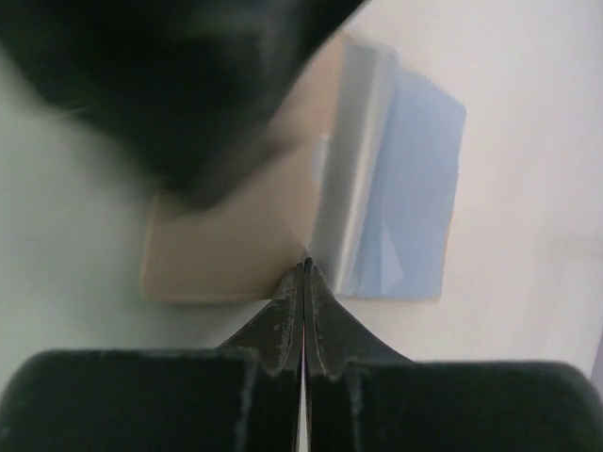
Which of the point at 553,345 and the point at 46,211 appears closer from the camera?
the point at 46,211

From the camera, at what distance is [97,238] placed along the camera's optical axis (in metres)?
0.11

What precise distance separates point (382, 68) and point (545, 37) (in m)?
0.25

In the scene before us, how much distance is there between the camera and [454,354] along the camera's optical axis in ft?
0.85

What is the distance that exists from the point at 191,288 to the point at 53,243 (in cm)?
4.0

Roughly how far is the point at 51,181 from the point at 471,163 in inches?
9.05

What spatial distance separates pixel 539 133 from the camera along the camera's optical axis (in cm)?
33.3

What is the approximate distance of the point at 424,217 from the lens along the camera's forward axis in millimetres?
210

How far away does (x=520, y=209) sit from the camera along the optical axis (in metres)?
0.32

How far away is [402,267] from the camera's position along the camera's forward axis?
201 mm

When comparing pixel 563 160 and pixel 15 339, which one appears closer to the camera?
pixel 15 339

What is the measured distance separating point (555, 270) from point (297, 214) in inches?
14.06

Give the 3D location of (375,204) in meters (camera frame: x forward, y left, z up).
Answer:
(0.180, -0.033, 0.009)

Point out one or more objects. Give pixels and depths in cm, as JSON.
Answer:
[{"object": "card holder", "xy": [216, 254], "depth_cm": 13.0}, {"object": "credit cards", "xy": [414, 198], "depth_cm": 20.2}]

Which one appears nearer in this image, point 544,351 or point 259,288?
point 259,288

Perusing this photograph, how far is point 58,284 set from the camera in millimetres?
103

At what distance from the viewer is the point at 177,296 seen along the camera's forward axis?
0.406 feet

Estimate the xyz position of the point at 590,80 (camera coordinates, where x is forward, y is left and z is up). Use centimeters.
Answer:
(42.7, -31.0, 15.6)
